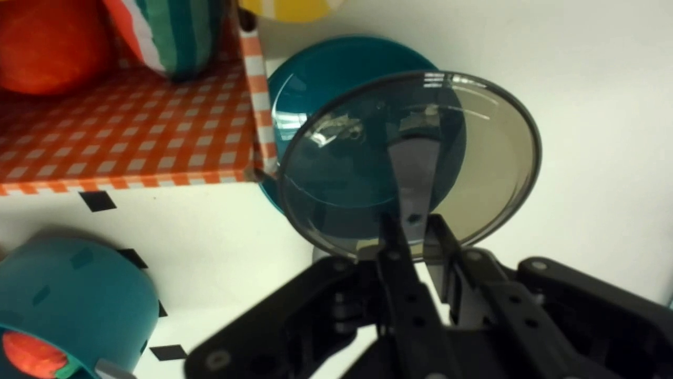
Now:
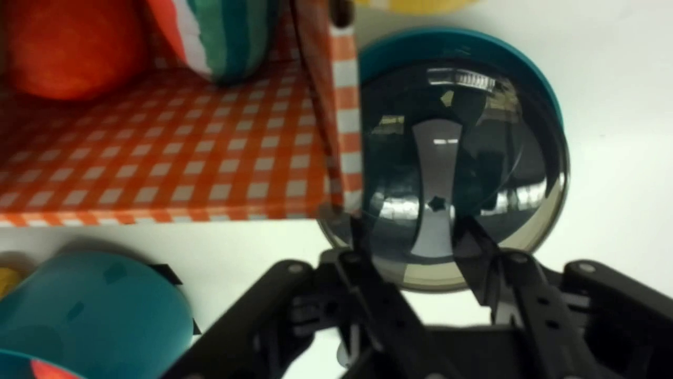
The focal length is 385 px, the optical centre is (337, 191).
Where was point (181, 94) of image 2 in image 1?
[141, 89]
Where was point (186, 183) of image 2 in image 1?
[140, 157]
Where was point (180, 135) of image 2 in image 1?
[137, 121]
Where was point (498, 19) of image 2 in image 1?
[409, 27]
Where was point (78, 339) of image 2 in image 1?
[49, 312]
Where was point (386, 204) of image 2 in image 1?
hidden
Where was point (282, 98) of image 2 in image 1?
[226, 90]
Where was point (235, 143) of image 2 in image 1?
[183, 126]
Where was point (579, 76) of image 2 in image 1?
[481, 74]
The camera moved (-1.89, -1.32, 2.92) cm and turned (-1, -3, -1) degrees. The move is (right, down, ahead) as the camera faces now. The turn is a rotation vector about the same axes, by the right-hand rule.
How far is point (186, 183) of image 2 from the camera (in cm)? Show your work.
Match in image 1: (140, 157)
Lens distortion: small
Corrected for the turn = (140, 157) rotated by (1, 3, 1) degrees = (165, 148)
Parallax in y = 148 - 183 = -35 px
Pixels from centre = 148 - 191 = -43 px
Depth = (focal length * move down - pixels from centre * move ahead) / parallax = (385 * (-1.32) - (-43) * 2.92) / (-35) = (-508.2 - (-125.56)) / (-35) = -382.64 / (-35) = 10.9 cm
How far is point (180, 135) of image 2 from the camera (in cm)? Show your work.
Match in image 1: (137, 121)
Lens distortion: small
Corrected for the turn = (137, 121) rotated by (1, 3, 1) degrees = (163, 113)
Parallax in y = 113 - 135 = -22 px
Pixels from centre = 113 - 191 = -78 px
Depth = (focal length * move down - pixels from centre * move ahead) / parallax = (385 * (-1.32) - (-78) * 2.92) / (-22) = (-508.2 - (-227.76)) / (-22) = -280.44 / (-22) = 12.7 cm
